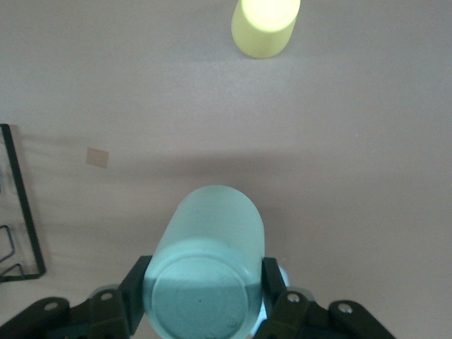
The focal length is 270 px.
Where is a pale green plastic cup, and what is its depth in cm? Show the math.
Position in the image: (203, 292)
Opposite edges: (150, 262), (261, 262)
Apparent span = 261 − 150 = 111 px
Real span ≈ 5.3 cm
Distance = focal length × real span / apparent span = 270 × 5.3 / 111 = 12.9 cm
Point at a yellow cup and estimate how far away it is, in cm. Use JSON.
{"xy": [263, 24], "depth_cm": 26.3}
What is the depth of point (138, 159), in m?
0.375
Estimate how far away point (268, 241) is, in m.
0.397
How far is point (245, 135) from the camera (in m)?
0.366
